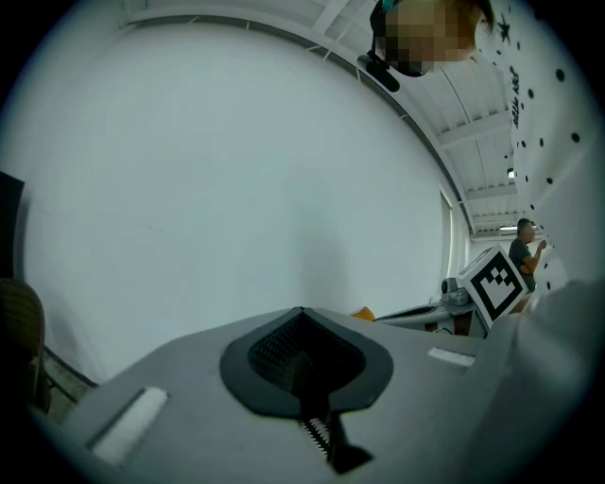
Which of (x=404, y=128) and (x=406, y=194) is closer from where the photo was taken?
(x=406, y=194)

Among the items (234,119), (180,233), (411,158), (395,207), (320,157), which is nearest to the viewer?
(180,233)

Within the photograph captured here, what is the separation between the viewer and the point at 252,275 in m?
0.481

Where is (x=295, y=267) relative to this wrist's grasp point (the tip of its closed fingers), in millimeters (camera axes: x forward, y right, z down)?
(438, -31, 52)

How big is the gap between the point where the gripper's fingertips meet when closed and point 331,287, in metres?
0.545

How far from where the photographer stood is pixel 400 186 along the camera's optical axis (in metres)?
0.903

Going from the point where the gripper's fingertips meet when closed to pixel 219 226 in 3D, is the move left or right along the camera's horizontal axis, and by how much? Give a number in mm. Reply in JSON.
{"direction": "left", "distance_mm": 281}

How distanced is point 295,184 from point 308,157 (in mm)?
160

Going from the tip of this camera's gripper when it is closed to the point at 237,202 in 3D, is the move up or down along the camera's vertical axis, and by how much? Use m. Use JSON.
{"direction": "up", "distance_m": 0.184}

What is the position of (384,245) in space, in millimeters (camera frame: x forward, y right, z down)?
(784, 497, 31)

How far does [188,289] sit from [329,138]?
90.3 centimetres

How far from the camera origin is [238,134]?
1.517 ft

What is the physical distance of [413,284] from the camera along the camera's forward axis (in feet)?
3.148

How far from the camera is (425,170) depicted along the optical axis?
1.214 metres

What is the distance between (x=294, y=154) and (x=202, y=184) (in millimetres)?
384

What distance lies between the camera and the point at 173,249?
0.372m

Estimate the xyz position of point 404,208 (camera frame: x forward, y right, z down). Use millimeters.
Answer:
(907, 759, -235)

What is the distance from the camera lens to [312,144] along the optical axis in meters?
0.597

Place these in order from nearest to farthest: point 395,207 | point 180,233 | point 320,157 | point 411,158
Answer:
1. point 180,233
2. point 320,157
3. point 395,207
4. point 411,158

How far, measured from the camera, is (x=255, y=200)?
491 millimetres

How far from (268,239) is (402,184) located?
3.498 ft

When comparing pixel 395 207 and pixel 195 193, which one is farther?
pixel 395 207

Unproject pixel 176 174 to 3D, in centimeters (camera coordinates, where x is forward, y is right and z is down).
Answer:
(37.3, -43.1, -22.8)

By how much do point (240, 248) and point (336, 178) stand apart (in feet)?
1.736

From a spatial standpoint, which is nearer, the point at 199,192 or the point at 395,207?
the point at 199,192

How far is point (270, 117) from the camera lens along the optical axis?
51.6cm

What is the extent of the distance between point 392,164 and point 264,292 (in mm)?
1181
